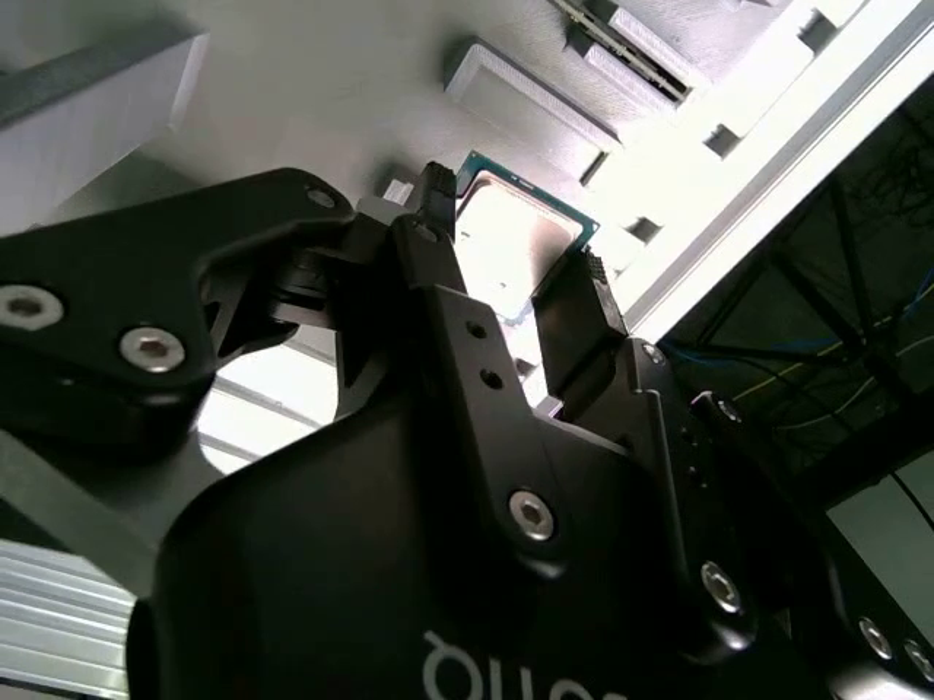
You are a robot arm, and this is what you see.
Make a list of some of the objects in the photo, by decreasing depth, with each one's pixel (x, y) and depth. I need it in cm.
1. gray metal block: [63, 623], 39.8 cm
2. gray metal block: [64, 121], 11.6 cm

